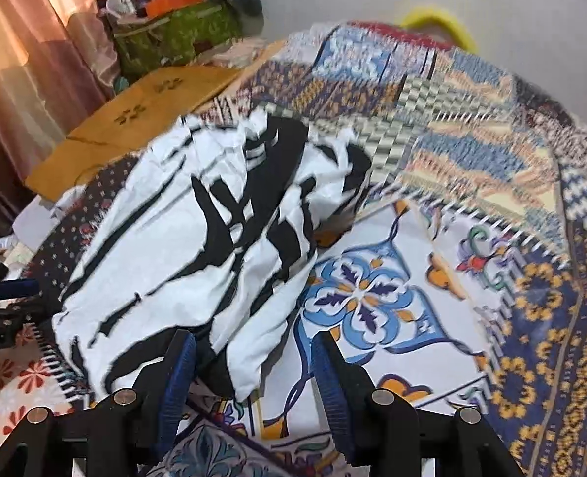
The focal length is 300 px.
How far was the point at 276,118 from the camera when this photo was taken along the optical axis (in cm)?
25.1

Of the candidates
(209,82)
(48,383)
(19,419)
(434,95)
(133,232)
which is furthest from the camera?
(209,82)

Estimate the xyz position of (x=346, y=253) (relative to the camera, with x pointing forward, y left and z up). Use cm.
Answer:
(18.9, -3.3, -0.9)

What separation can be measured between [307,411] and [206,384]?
48 mm

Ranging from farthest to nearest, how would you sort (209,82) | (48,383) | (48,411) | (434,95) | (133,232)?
(209,82) > (434,95) > (133,232) > (48,383) > (48,411)

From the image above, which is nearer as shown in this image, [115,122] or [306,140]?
[306,140]

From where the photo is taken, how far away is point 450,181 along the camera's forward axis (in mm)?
217

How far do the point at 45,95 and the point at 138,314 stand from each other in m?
1.59

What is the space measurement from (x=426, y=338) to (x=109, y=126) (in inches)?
27.47

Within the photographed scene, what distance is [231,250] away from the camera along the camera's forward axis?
0.608 feet

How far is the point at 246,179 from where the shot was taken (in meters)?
0.22

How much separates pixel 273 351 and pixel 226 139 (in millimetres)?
182

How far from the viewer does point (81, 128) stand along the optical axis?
0.59m

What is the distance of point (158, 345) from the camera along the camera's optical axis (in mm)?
115

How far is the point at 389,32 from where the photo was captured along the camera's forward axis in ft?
1.77

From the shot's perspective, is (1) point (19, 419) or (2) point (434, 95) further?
(2) point (434, 95)

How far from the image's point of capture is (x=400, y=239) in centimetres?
19.1

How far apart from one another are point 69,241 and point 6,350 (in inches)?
5.49

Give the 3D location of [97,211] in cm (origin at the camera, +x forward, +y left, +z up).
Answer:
(28.2, 21.1, 3.4)

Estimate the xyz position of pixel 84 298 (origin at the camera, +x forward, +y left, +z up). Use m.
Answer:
(0.208, 0.173, -0.048)

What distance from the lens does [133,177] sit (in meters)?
0.27

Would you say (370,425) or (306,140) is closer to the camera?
(370,425)

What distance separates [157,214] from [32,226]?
22.53 inches
